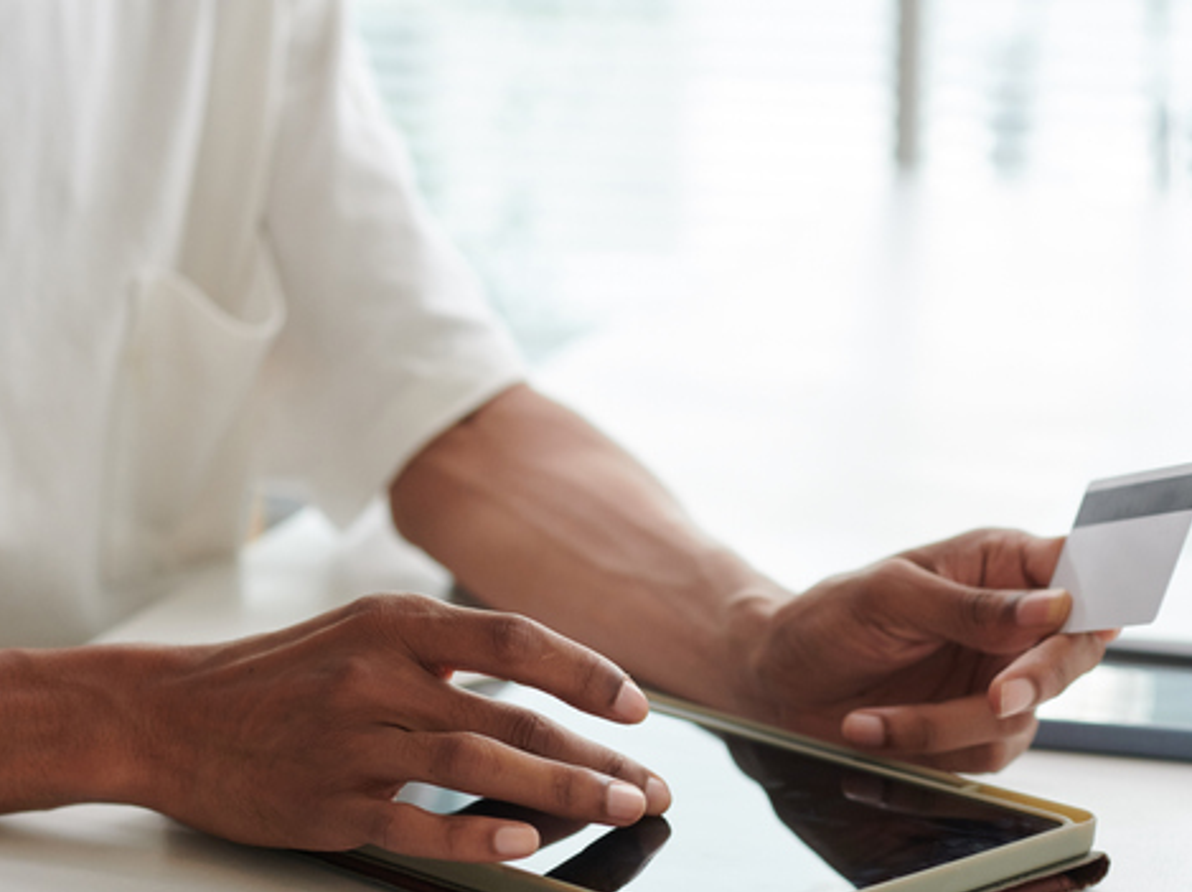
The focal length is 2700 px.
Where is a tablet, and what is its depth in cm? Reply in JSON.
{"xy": [758, 844], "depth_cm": 87.8}
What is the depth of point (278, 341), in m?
1.410
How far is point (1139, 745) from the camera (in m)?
1.038
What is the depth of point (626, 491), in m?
1.253
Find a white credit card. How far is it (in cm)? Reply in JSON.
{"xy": [1127, 545], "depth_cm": 94.0}
